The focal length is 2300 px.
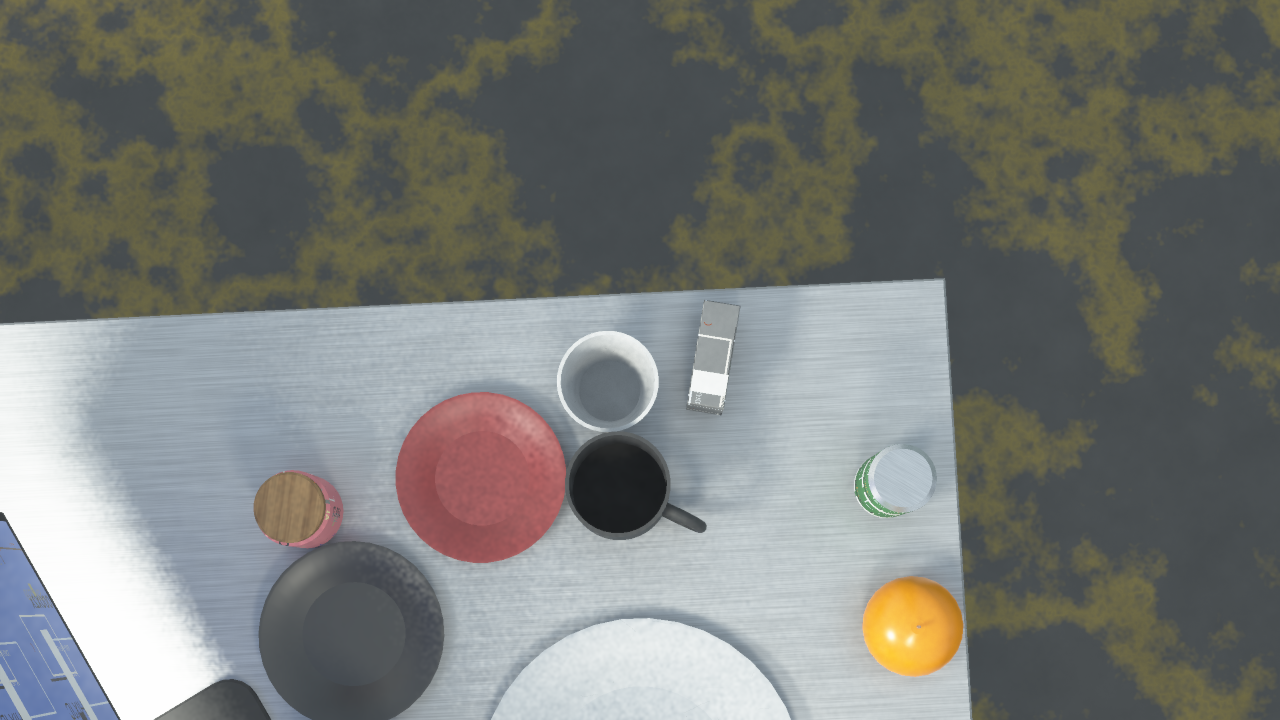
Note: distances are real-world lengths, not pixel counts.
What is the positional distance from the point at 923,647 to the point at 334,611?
481mm

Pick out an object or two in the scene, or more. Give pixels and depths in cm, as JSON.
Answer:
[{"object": "jar", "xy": [298, 509], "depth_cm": 179.8}, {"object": "plate", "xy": [351, 633], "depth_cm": 188.7}]

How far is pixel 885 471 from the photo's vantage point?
1.769 m

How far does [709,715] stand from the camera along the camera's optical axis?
6.165ft

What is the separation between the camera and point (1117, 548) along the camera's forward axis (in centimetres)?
250.5

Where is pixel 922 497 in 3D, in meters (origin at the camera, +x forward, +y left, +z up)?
(1.767, -0.217, -0.106)

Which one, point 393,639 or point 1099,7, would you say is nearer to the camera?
point 393,639

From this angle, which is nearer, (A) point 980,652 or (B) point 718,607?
(B) point 718,607

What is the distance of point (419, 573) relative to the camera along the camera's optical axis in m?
1.876

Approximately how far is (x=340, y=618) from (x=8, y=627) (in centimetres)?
33.8

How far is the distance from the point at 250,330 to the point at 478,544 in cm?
26.3

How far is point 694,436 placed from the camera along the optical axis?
1.907 metres

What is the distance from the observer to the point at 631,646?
73.83 inches

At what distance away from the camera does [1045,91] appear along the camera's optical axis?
8.389 ft

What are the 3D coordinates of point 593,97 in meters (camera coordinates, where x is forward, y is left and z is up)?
(2.559, 0.052, 0.292)

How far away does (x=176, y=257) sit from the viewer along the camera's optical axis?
2.542 metres

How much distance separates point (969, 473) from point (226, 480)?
93.1 cm

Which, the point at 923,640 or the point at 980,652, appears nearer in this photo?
the point at 923,640
